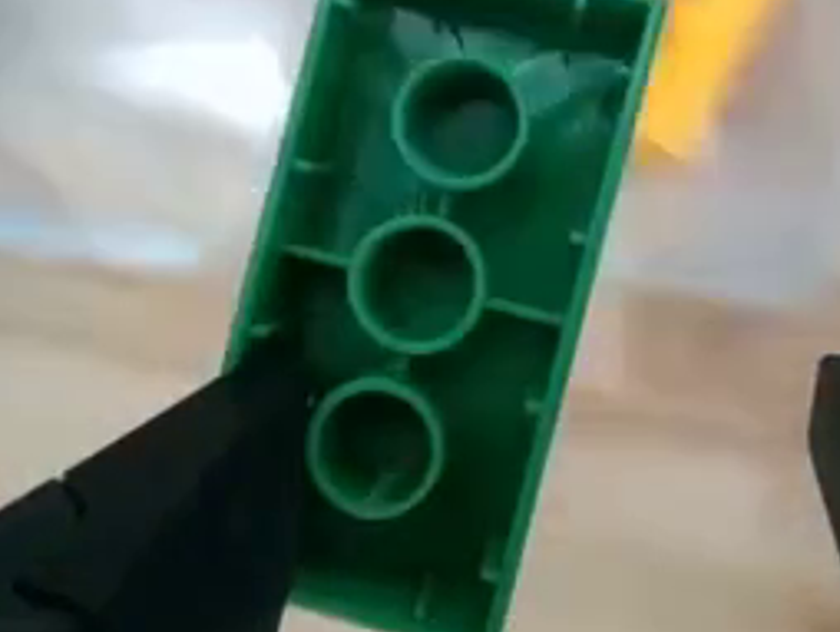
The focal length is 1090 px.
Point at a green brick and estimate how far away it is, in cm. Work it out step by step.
Position in the image: (474, 177)
Endpoints: (257, 243), (580, 327)
Size in pixels = sqrt((580 - 257)^2 + (327 - 243)^2) = 334 px
Actual size ≈ 3.2 cm
Distance = focal length * actual size / size in pixels = 1090 * 3.2 / 334 = 10.4 cm
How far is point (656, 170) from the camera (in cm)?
34.4
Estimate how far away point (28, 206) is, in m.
0.33
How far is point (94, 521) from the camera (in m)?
0.07
